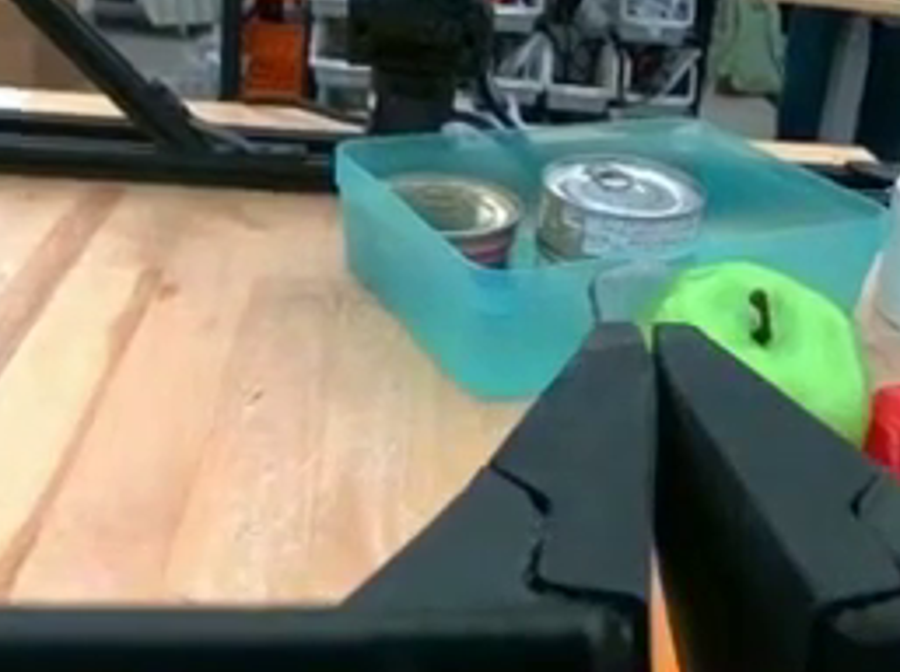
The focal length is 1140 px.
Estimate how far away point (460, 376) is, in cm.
52.0
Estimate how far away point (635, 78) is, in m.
2.429
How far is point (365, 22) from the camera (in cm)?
69.9
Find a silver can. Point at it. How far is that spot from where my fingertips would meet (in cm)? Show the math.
Where the fingertips would meet: pixel (640, 373), depth ≈ 10.9 cm
Silver can: pixel (621, 204), depth ≈ 57.0 cm
Ahead = object depth - fingertip depth = 57.0 - 10.9 = 46.1 cm
Right of the fingertips ≈ 3.5 cm
Down from the fingertips ≈ -0.6 cm
Distance = sqrt(ahead^2 + right^2 + down^2) = sqrt(46.1^2 + 3.5^2 + (-0.6)^2) = 46.2 cm
